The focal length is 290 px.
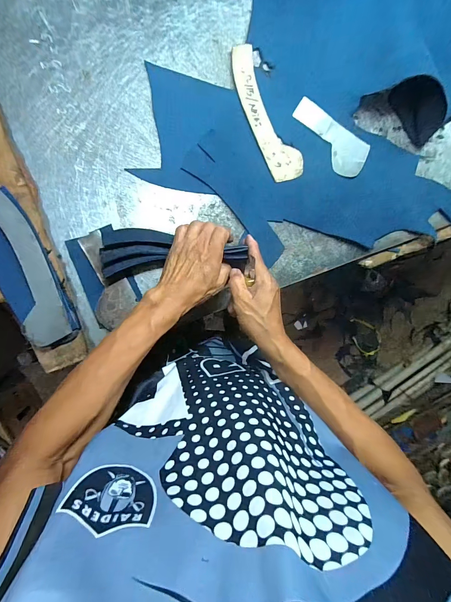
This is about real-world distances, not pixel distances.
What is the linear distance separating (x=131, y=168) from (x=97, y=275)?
170mm

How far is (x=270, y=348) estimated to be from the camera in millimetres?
384

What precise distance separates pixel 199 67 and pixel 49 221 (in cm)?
32.7

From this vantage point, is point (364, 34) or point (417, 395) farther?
point (417, 395)

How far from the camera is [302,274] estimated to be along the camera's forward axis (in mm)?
489

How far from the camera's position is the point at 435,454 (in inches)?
53.85

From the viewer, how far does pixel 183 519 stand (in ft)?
0.691

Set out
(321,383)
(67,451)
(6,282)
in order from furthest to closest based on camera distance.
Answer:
(6,282) → (321,383) → (67,451)

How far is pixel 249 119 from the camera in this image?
1.507ft

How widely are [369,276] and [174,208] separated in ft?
4.181

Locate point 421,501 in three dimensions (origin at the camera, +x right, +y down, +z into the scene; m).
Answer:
(0.202, 0.206, 0.304)

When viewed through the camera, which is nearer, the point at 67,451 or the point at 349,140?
the point at 67,451

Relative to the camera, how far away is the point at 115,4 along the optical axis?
0.433 m

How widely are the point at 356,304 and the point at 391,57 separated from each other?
1.178 m

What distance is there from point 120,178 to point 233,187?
171mm

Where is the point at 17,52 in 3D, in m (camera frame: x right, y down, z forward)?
(-0.292, -0.349, 0.415)

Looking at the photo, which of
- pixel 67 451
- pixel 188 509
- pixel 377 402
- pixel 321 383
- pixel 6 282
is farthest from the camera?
pixel 377 402

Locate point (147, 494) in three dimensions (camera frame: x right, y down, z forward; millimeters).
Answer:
(-63, 157, 239)

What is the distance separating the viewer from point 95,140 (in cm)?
43.9

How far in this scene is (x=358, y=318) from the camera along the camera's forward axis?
1493mm

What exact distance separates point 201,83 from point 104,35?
0.152 m

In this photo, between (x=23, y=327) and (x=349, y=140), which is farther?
(x=349, y=140)

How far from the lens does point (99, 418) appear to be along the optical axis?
33.3cm
